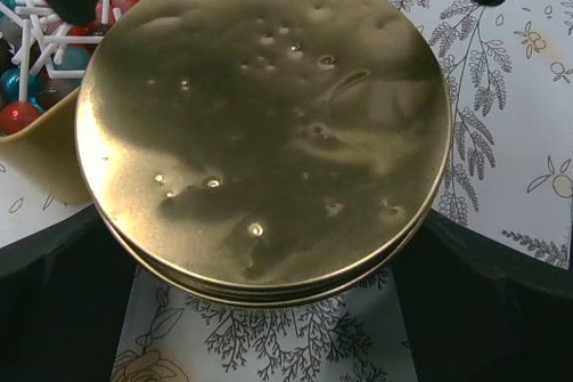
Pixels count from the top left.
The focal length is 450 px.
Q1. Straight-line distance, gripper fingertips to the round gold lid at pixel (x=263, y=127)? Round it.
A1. 0.06 m

